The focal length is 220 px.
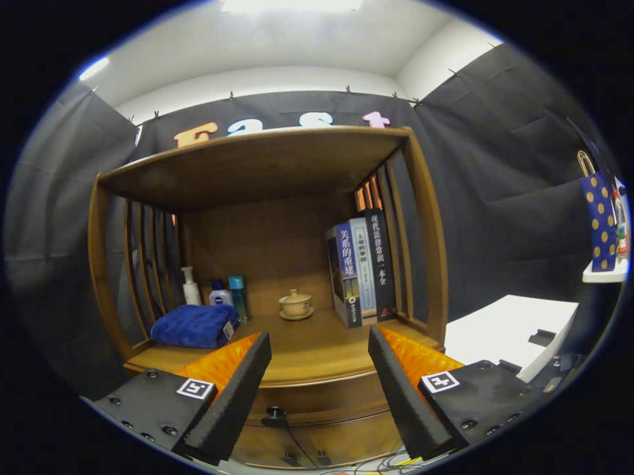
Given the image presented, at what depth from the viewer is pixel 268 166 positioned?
0.406 metres

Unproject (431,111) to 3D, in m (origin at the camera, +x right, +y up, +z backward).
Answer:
(0.903, 1.161, -1.254)

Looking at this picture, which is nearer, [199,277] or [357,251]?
[357,251]

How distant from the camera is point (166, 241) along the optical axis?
20.26 inches

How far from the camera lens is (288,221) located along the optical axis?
0.664 meters

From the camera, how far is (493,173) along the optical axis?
88.7 centimetres

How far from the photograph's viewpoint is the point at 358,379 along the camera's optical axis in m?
0.239

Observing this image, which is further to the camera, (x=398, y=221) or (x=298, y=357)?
(x=398, y=221)

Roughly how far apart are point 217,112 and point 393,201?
1.348m

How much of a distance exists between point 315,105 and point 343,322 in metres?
1.434

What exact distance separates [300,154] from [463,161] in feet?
4.138

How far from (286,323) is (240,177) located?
1.392 feet

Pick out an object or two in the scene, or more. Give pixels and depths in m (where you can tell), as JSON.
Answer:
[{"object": "dark round knob", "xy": [275, 414]}, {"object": "drawer", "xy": [320, 396], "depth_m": 0.231}, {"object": "folded blue towel", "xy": [195, 325], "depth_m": 0.375}, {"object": "saucer", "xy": [297, 316], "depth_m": 0.529}, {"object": "white table", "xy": [508, 326]}]

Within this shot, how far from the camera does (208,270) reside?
0.619 meters

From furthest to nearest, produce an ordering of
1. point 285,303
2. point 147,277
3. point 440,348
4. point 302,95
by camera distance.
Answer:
point 302,95 → point 285,303 → point 147,277 → point 440,348

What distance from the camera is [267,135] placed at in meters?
0.288

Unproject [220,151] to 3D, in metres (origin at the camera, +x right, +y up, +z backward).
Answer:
(-0.158, 0.164, -0.304)

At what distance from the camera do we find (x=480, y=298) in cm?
94.3
